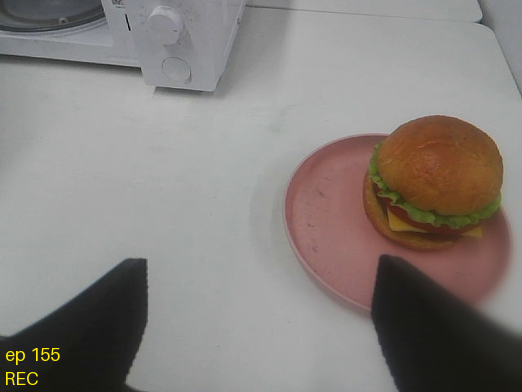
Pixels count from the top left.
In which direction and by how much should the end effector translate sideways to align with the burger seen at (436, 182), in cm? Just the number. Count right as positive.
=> 14.9
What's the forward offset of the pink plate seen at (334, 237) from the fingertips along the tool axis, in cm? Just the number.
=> 25.3
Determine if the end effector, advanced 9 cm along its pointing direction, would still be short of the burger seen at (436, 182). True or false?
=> True.
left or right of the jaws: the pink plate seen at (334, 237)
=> right
